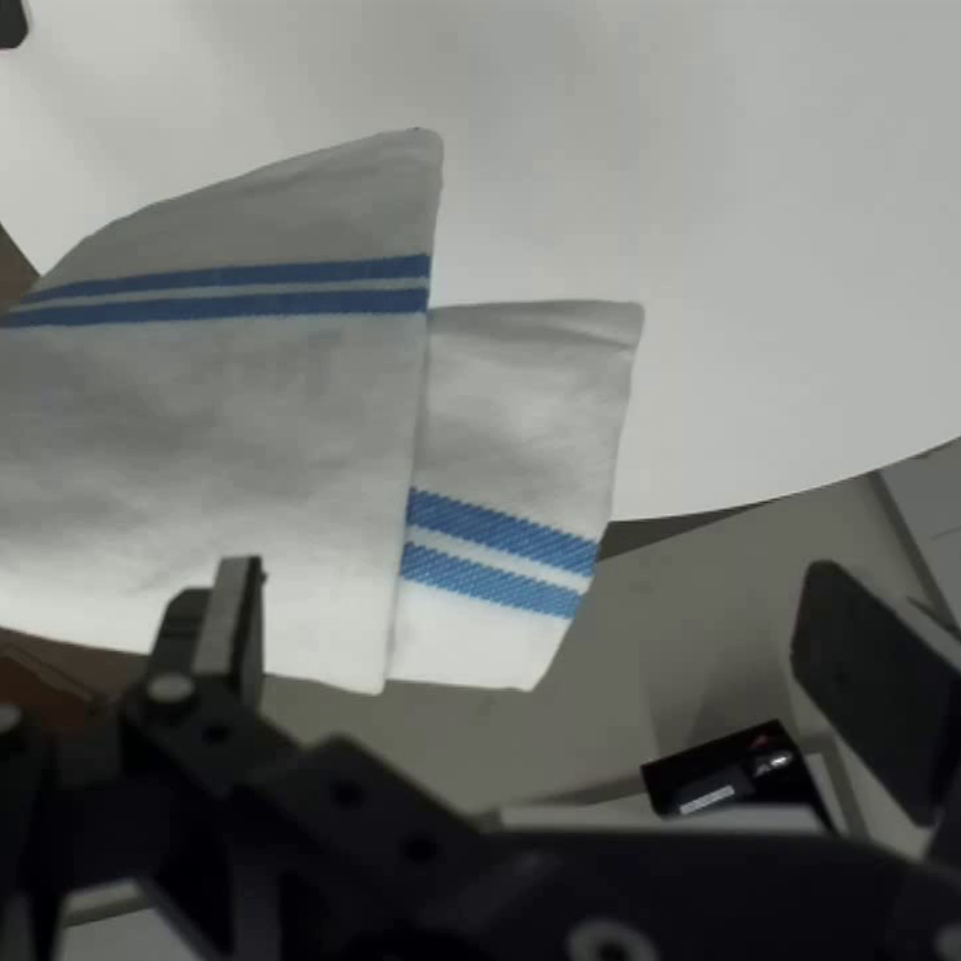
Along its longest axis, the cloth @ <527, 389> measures 0.108m.
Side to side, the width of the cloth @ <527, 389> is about 0.051m.
